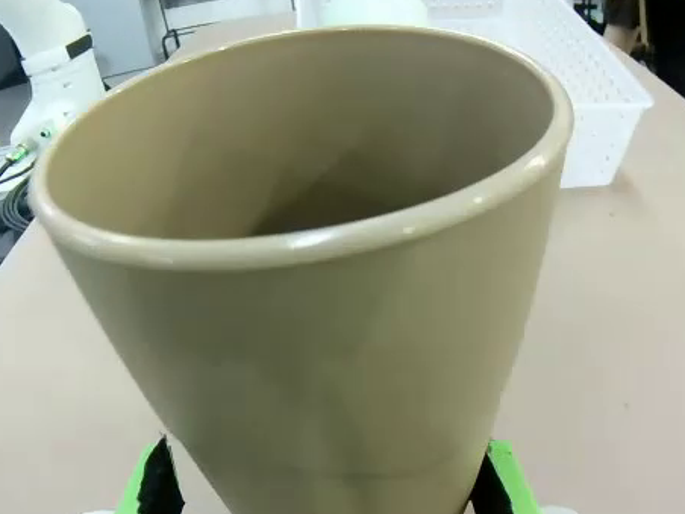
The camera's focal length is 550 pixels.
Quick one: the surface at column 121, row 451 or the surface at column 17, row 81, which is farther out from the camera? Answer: surface at column 17, row 81
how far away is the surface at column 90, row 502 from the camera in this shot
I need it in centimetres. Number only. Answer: 19.5
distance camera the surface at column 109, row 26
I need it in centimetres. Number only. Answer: 344.5
